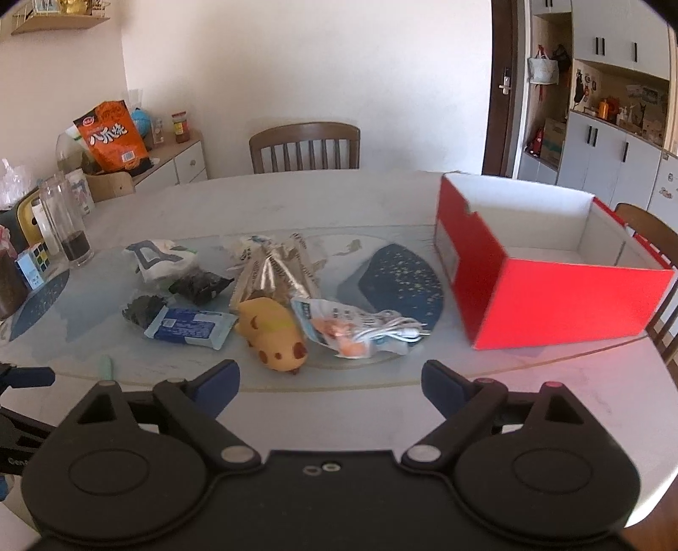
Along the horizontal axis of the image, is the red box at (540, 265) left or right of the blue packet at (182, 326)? right
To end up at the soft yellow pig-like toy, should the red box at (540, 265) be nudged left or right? left
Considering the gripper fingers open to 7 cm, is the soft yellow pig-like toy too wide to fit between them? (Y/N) N
